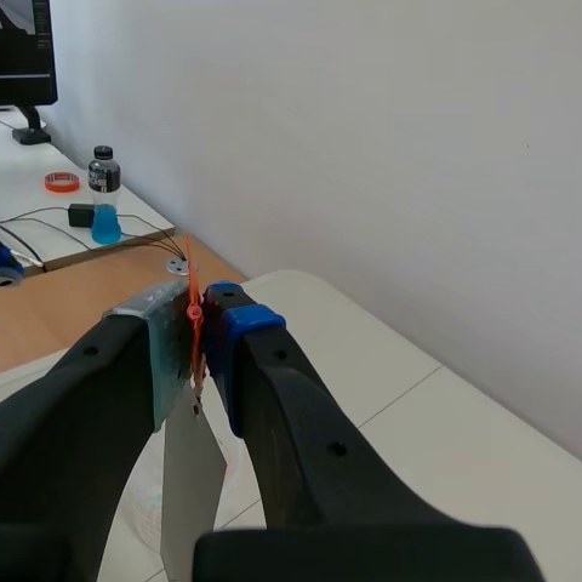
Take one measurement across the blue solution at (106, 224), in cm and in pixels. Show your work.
Actual size ~ 9.2 cm
Edge pixels: (106, 205), (106, 244)
Size in pixels = 244 - 205 = 39 px
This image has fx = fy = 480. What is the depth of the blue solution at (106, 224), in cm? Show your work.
Distance = focal length * actual size / size in pixels = 480 * 9.2 / 39 = 113.2 cm
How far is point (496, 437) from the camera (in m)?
0.53
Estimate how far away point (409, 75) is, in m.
0.66
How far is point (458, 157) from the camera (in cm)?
64.4
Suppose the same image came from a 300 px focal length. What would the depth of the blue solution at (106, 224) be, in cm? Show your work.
Distance = focal length * actual size / size in pixels = 300 * 9.2 / 39 = 70.8 cm
